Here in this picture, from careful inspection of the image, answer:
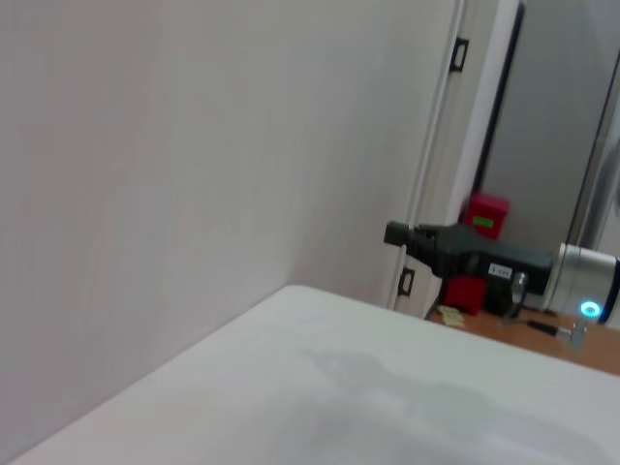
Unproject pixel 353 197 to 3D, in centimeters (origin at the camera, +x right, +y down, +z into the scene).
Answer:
(8.5, -6.5, 101.3)

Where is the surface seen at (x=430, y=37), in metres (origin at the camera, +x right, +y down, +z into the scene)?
(0.264, -0.412, 1.237)

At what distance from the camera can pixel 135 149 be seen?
1.457 ft

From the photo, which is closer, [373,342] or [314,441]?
[314,441]

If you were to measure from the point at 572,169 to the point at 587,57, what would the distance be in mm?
513

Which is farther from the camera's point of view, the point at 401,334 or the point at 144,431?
the point at 401,334

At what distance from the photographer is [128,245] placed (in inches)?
18.41

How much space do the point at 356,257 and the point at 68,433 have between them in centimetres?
76.0

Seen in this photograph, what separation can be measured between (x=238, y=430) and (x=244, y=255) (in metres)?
0.236

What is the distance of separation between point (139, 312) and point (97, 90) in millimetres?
199

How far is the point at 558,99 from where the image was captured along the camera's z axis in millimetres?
2809

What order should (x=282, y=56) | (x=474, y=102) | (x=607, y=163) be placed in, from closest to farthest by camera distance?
1. (x=282, y=56)
2. (x=474, y=102)
3. (x=607, y=163)

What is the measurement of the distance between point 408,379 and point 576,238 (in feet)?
8.594

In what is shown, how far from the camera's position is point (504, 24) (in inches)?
92.95

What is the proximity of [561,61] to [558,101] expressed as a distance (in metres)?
0.180

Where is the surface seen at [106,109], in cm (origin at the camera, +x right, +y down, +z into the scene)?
(-13.5, -8.5, 40.5)

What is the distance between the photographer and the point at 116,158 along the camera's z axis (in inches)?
16.85

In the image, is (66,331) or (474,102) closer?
(66,331)

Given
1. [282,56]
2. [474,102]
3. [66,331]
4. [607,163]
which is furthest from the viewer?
[607,163]

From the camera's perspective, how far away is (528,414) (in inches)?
22.95

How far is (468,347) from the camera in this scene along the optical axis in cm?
71.6

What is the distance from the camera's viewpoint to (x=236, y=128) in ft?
1.898

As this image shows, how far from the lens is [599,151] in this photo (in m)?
2.808
